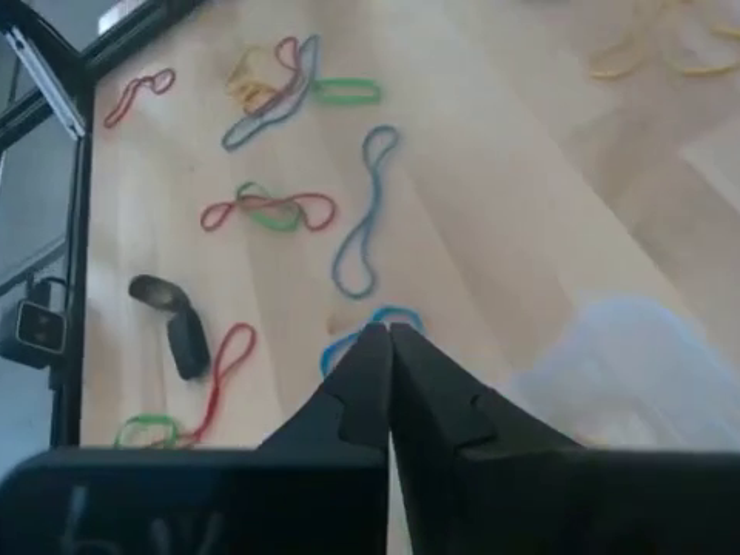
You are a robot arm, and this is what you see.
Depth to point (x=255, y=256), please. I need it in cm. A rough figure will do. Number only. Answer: 40
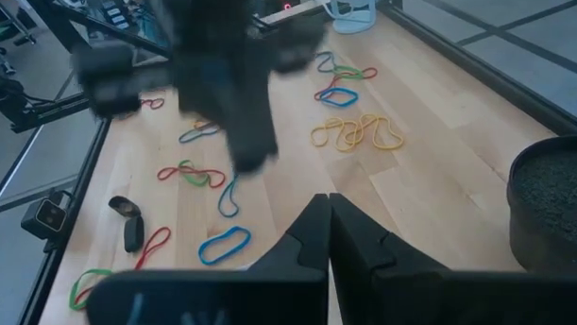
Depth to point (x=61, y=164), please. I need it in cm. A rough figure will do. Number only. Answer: 234
